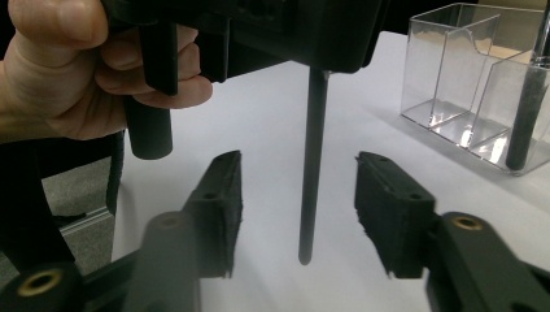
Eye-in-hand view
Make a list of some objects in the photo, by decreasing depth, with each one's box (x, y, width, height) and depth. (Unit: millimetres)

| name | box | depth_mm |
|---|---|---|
| clear plastic organizer | [401, 4, 149, 172] | 219 |
| black pen | [506, 0, 44, 170] | 184 |

